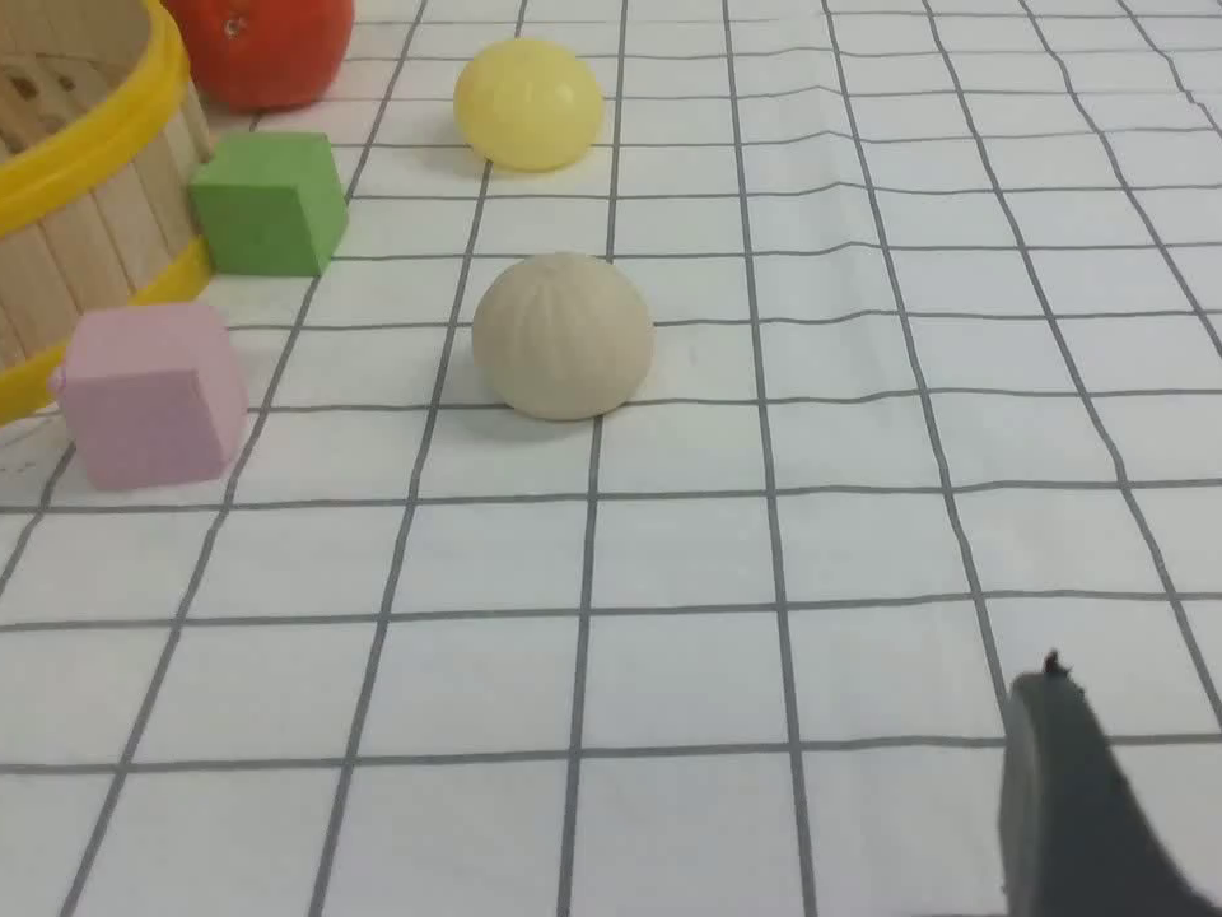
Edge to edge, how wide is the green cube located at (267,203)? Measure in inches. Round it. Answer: 2 in.
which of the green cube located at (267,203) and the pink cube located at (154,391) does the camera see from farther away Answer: The green cube.
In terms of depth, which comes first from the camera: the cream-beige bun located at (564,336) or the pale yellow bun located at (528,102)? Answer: The cream-beige bun.
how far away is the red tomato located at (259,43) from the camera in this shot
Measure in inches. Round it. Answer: 17 in.
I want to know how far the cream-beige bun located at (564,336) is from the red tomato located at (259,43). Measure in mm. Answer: 222 mm.
